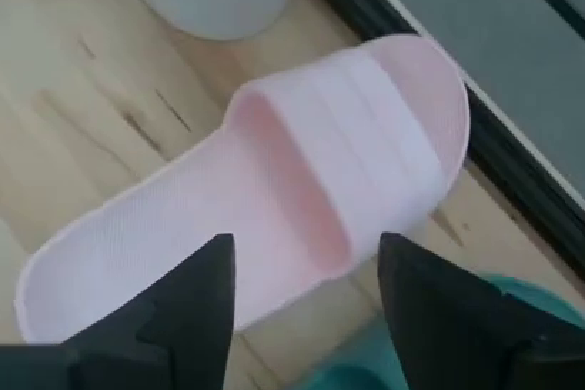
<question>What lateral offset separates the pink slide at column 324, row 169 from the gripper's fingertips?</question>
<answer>Looks like 15 millimetres to the right.</answer>
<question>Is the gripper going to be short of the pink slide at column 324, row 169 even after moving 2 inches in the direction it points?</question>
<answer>Yep.</answer>
